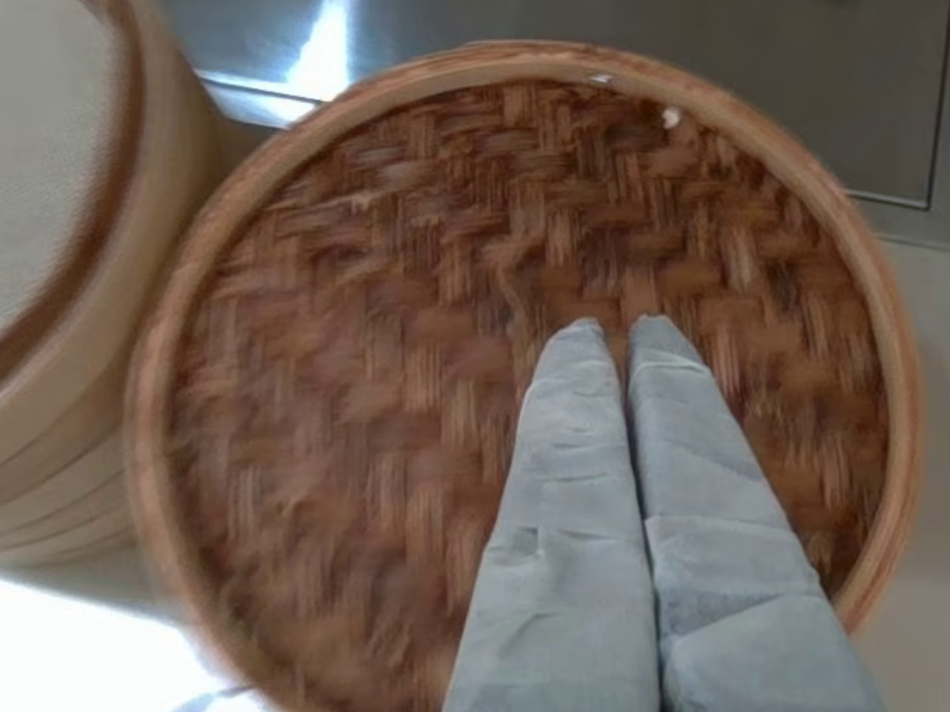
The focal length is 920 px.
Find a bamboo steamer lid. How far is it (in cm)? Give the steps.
Pixel: (533, 184)
Endpoints: (136, 508), (886, 263)
Size in pixels = sqrt((886 - 136)^2 + (508 - 263)^2) = 789 px
Real size ≈ 27.8 cm
Depth = focal length * real size / size in pixels = 920 * 27.8 / 789 = 32.4 cm
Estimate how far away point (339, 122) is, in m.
0.356
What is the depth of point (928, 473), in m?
0.493
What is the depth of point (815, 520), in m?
0.312
